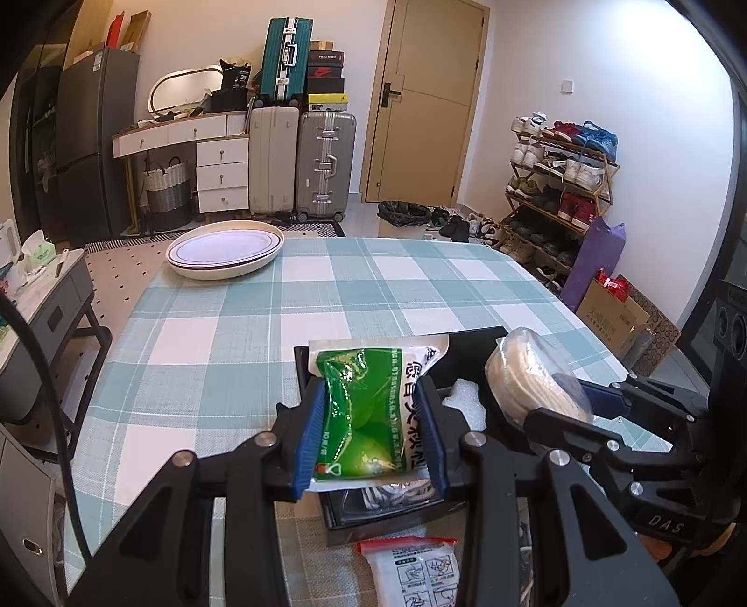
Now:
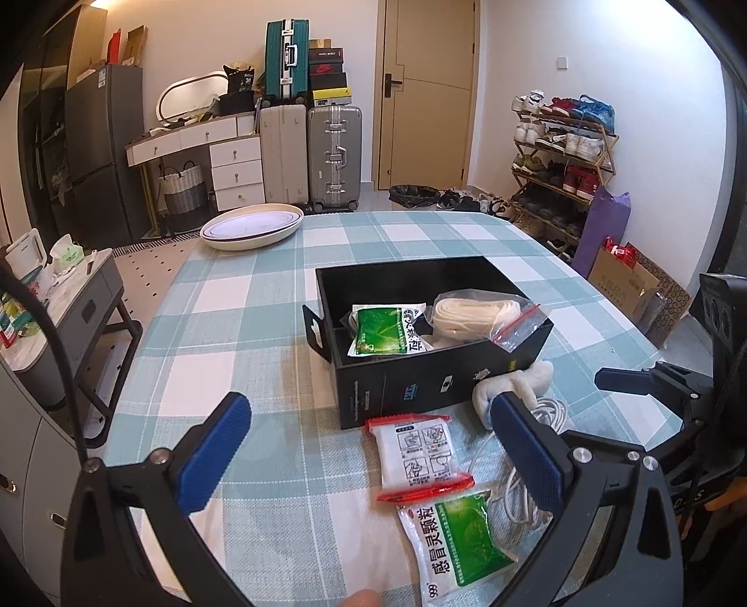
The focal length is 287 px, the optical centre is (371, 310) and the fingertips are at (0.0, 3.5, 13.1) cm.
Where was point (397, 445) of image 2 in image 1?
[396, 577]
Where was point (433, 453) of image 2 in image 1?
[438, 586]
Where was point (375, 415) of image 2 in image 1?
[369, 536]
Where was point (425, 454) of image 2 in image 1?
[429, 588]
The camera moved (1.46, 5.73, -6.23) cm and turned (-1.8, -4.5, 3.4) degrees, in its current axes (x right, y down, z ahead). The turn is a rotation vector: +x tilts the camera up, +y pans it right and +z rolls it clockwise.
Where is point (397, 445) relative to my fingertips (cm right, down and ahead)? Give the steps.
In image 1: (396, 577)
Lens distortion: too large to triangulate
Depth ≈ 17.2 cm
Right of the camera ≈ 1.7 cm
Down from the camera ≈ 8.8 cm
Offset = (right, down, depth) − fingertips = (1.7, 8.8, 17.2) − (0.0, 3.5, 13.1) = (1.7, 5.3, 4.1) cm
Between the fingers? no
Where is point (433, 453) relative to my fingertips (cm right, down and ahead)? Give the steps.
In image 1: (438, 586)
Lens distortion: too large to triangulate
Depth ≈ 16.4 cm
Right of the camera ≈ 4.0 cm
Down from the camera ≈ 9.1 cm
Offset = (right, down, depth) − fingertips = (4.0, 9.1, 16.4) − (0.0, 3.5, 13.1) = (4.0, 5.6, 3.3) cm
Between the fingers? no
